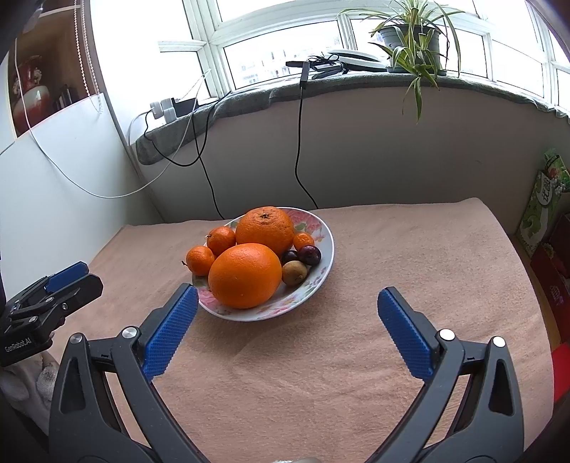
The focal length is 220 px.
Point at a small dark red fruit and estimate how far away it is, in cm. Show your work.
Position in the image: (309, 254)
Endpoints: (298, 255), (321, 255)
Span in the image = 321 - 298 = 23 px
True span ~ 2.4 cm
Distance from the camera = focal length * true span / span in the image = 220 * 2.4 / 23 = 23.0 cm
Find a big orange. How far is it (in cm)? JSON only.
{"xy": [244, 277], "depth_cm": 19.0}
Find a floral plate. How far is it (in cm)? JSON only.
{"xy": [285, 298], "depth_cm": 21.3}
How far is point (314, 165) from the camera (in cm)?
44.0
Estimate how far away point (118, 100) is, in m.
0.425
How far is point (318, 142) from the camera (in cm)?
40.8
